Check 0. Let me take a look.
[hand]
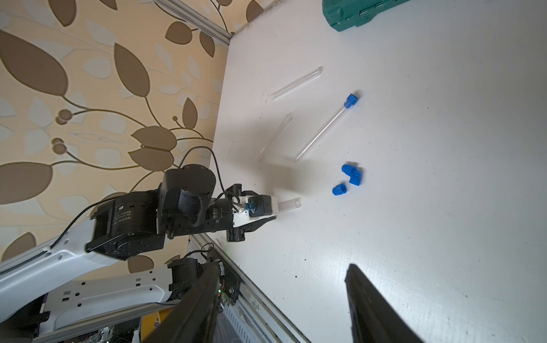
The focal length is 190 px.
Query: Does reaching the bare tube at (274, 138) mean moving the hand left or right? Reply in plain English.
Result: Should be left.
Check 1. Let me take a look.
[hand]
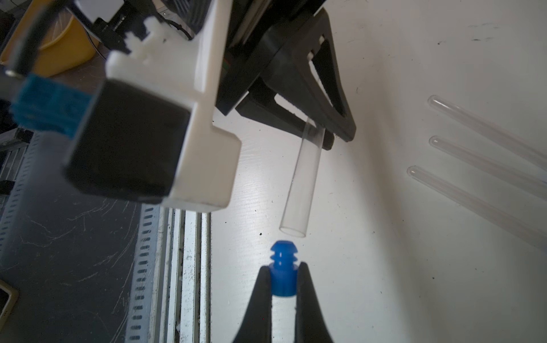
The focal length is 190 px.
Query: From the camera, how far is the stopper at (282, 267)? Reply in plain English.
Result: The stopper at (282, 267) sits about 8.9 centimeters away.
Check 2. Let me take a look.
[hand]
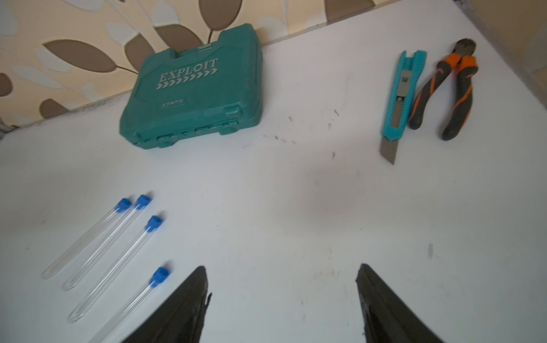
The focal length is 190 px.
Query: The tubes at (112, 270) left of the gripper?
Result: Yes
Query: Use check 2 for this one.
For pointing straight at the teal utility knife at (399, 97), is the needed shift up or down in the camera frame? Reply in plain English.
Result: Move up in the image.
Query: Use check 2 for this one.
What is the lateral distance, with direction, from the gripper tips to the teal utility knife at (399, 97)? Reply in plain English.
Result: Something like 16.9 centimeters to the right.
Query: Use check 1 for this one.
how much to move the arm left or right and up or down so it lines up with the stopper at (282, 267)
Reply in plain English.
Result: The move is 0.2 centimeters to the right and 1.0 centimeters up.
